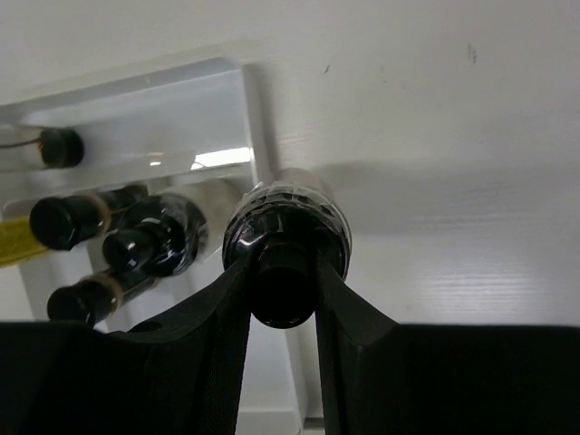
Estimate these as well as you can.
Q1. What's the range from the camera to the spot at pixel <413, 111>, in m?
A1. 0.303m

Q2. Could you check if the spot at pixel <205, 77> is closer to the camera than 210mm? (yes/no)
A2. no

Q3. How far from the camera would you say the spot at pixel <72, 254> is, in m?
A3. 0.381m

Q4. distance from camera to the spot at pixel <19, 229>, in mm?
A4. 309mm

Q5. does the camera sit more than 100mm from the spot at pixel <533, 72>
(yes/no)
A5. yes

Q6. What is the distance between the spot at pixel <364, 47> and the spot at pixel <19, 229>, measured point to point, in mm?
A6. 339mm

